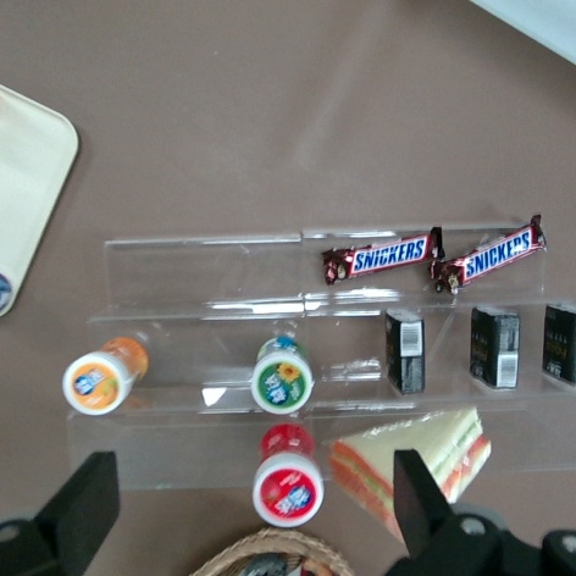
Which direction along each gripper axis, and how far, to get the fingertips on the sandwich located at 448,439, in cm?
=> 14.6 cm to the right / 10.5 cm down / 24.0 cm forward
